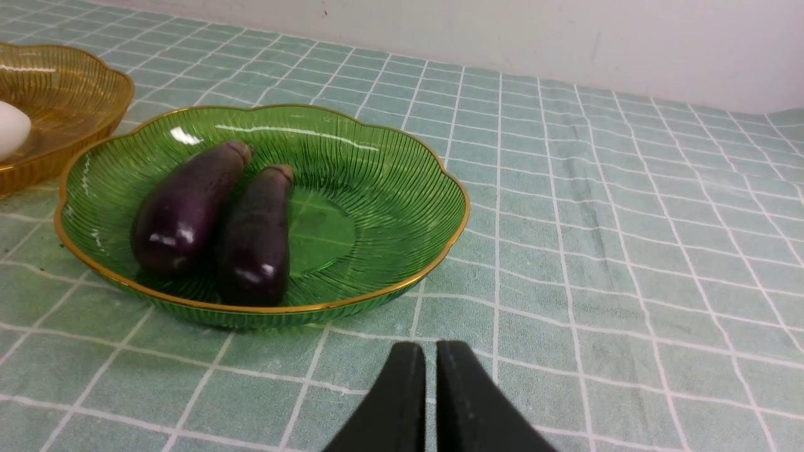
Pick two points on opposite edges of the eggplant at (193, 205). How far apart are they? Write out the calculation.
Actual span ≈ 4.2 cm
Edges: (155, 187), (216, 217)
Span in the image = √((216 - 155)² + (217 - 187)²) = 68 px
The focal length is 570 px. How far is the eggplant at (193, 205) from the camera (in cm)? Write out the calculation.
Distance = focal length × actual span / span in the image = 570 × 4.2 / 68 = 35.2 cm
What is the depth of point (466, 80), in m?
0.698
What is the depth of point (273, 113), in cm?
45.5
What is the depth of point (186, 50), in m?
0.654
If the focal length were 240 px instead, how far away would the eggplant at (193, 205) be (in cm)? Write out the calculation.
Distance = focal length × actual span / span in the image = 240 × 4.2 / 68 = 14.8 cm
